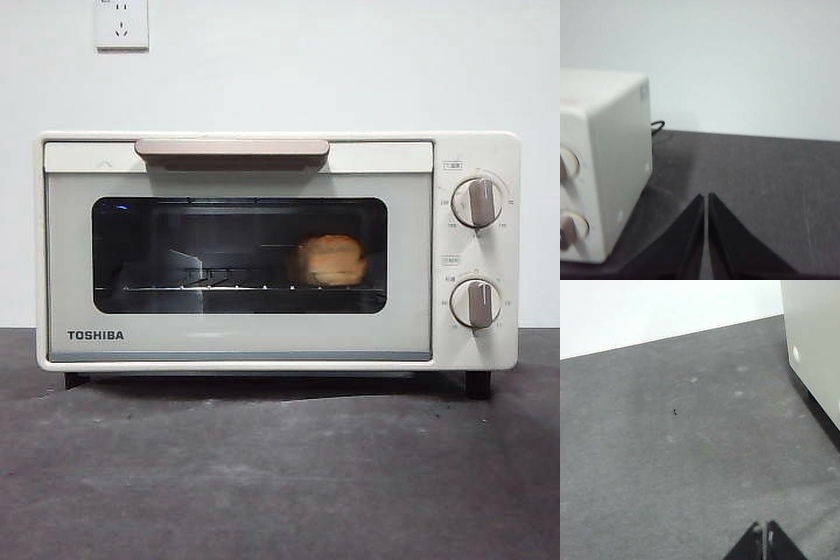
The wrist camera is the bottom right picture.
(1) How far into the scene is the dark worktop near x=632, y=490, counting from the camera in inches? Just the number.
Solution: 14.3
(2) How far into the scene is the surface at x=588, y=400, counting from the camera in inches? Just the number.
Solution: 21.9
(3) How far into the scene is the surface at x=669, y=374, counting from the camera in inches? Just the number.
Solution: 22.8
(4) How far into the scene is the surface at x=742, y=399, counting from the camera in inches? Just the number.
Solution: 18.5
(5) How far into the scene is the surface at x=619, y=543, counting from the camera in inches? Just the number.
Solution: 12.2
(6) How far into the scene is the surface at x=784, y=360, counting from the camera in inches? Just the number.
Solution: 21.3
(7) camera to the surface at x=703, y=547 longer than camera to the surface at x=736, y=297? True or false?
Solution: false
(8) How much is the distance from the dark worktop near x=632, y=490 to the surface at x=619, y=543 in inches? Just the number.
Solution: 2.4
